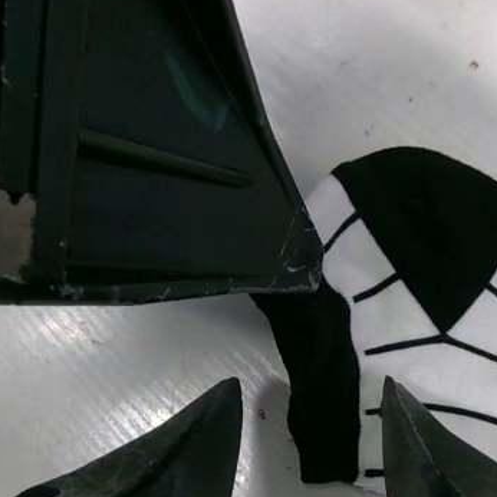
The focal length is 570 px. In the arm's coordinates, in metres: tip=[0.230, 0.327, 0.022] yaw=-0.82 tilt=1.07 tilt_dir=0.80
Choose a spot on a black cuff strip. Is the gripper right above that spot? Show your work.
Black cuff strip: at (325, 364)
Spot straight below the gripper: (315, 399)
Offset right in the image ≈ 0.003 m
Offset up in the image ≈ 0.011 m
Image right, in the arm's axes = (cos(yaw), sin(yaw)) = (cos(-0.82), sin(-0.82)) = (0.682, -0.731)
Image up, in the arm's axes = (-sin(yaw), cos(yaw)) = (0.731, 0.682)
Move = offset right × image right + offset up × image up = 0.003 × (0.682, -0.731) + 0.011 × (0.731, 0.682) = (0.010, 0.005) m
Target = tip + move = (0.230, 0.327) + (0.010, 0.005) = (0.240, 0.332) m
Distance to move = √(0.010² + 0.005²) = 0.011 m
Lined up (within 0.02 m)? 0.011 < 0.02, so yes
